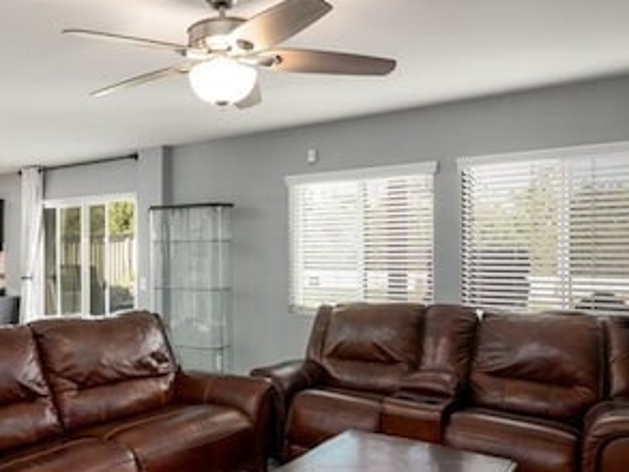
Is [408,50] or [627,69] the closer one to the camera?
[408,50]

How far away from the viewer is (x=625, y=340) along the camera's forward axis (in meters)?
3.98

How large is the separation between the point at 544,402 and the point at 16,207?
653cm

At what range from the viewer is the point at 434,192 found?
4898 mm

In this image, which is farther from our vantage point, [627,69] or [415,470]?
[627,69]

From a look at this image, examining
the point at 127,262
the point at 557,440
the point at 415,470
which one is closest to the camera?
the point at 415,470

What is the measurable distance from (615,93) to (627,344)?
1564mm

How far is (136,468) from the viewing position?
2696 mm

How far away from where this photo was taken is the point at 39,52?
10.0 ft

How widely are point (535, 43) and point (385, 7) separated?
1.07m

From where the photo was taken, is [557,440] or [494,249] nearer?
[557,440]

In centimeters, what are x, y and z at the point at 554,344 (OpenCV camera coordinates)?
(134, 65, 404)

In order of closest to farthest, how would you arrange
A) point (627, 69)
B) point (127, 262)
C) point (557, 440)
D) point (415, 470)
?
point (415, 470), point (557, 440), point (627, 69), point (127, 262)

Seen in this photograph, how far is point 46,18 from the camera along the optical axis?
2.62 meters

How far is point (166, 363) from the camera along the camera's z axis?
3.79 metres

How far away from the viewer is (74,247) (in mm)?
7125

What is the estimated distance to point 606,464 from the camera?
3321 millimetres

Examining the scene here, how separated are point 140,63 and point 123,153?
3.20 meters

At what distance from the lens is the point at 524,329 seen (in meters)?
4.15

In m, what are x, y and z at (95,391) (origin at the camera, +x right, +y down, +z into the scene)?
(-1.23, 0.88, 3.23)

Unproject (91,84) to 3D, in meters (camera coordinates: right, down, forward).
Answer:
(-1.44, -0.98, 3.74)

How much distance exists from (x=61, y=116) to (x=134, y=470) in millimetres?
3005

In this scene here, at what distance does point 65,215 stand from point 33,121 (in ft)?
9.01
